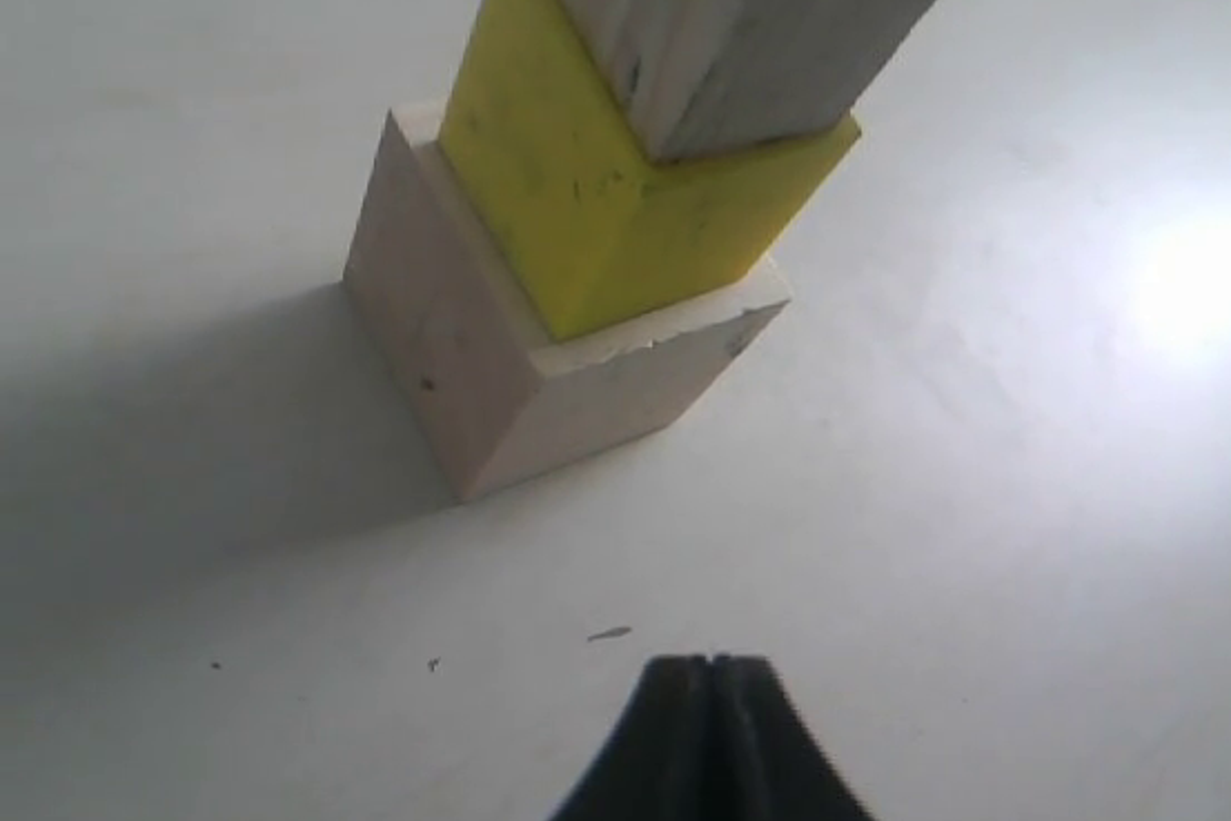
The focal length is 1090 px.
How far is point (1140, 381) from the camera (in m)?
0.471
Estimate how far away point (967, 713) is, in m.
0.361
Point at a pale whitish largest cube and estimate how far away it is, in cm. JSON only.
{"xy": [537, 372], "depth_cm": 25.0}
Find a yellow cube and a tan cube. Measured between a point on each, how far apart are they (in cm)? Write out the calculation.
Yellow cube: at (604, 196), depth ≈ 21.9 cm
Tan cube: at (713, 54), depth ≈ 18.6 cm
Offset in the image plane ≈ 2.7 cm
Depth offset = 21.9 - 18.6 = 3.3 cm
Distance = √(offset in the image plane² + depth offset²) = √(2.7² + 3.3²) = 4.3 cm
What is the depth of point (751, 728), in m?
0.098
